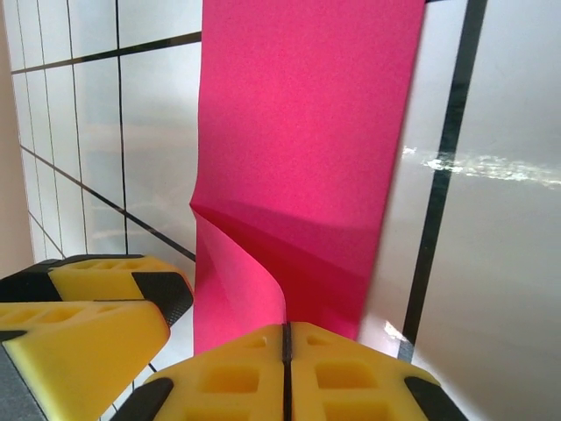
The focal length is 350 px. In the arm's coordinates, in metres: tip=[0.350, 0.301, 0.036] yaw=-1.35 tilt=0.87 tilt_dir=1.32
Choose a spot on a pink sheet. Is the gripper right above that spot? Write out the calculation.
Pink sheet: at (304, 78)
Going straight down, the gripper lands at: (338, 318)
Gap right in the image ≈ -0.011 m
Gap up in the image ≈ 0.074 m
Image right, in the arm's axes = (cos(yaw), sin(yaw)) = (cos(-1.35), sin(-1.35)) = (0.219, -0.976)
Image up, in the arm's axes = (-sin(yaw), cos(yaw)) = (0.976, 0.219)
Move = gap right × image right + gap up × image up = -0.011 × (0.219, -0.976) + 0.074 × (0.976, 0.219) = (0.070, 0.027) m
New position = tip + move = (0.350, 0.301) + (0.070, 0.027) = (0.420, 0.328) m
Length of the move = √(0.070² + 0.027²) = 0.075 m
Lined up (within 0.02 m)? 0.075 ≥ 0.02, so no
